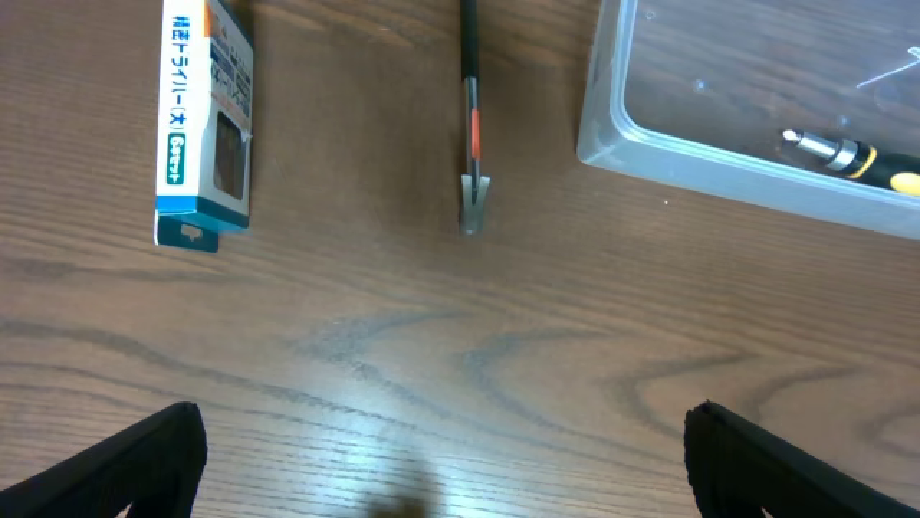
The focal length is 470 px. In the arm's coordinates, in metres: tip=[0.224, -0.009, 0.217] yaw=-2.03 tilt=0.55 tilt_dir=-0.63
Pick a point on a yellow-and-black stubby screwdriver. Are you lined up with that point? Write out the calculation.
Yellow-and-black stubby screwdriver: at (883, 170)
Where the gripper would land: (427, 336)
Error right in the image ≈ 0.332 m
Error up in the image ≈ 0.122 m
Image right, in the arm's axes = (cos(yaw), sin(yaw)) = (cos(-2.03), sin(-2.03)) = (-0.443, -0.896)
Image up, in the arm's axes = (-sin(yaw), cos(yaw)) = (0.896, -0.443)
Move = error right × image right + error up × image up = 0.332 × (-0.443, -0.896) + 0.122 × (0.896, -0.443) = (-0.038, -0.352) m
New position = tip + move = (0.224, -0.009) + (-0.038, -0.352) = (0.186, -0.361) m
Distance to move = √((-0.038)² + (-0.352)²) = 0.354 m
Lined up (within 0.02 m)? 0.354 ≥ 0.02, so no
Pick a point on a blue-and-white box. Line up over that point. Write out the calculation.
Blue-and-white box: at (206, 55)
Where the gripper would land: (427, 336)
Error right in the image ≈ -0.123 m
Error up in the image ≈ 0.156 m
Image right, in the arm's axes = (cos(yaw), sin(yaw)) = (cos(-2.03), sin(-2.03)) = (-0.443, -0.896)
Image up, in the arm's axes = (-sin(yaw), cos(yaw)) = (0.896, -0.443)
Move = error right × image right + error up × image up = -0.123 × (-0.443, -0.896) + 0.156 × (0.896, -0.443) = (0.194, 0.041) m
New position = tip + move = (0.224, -0.009) + (0.194, 0.041) = (0.418, 0.032) m
Distance to move = √(0.194² + 0.041²) = 0.198 m
Already lined up (within 0.02 m)? 0.198 ≥ 0.02, so no
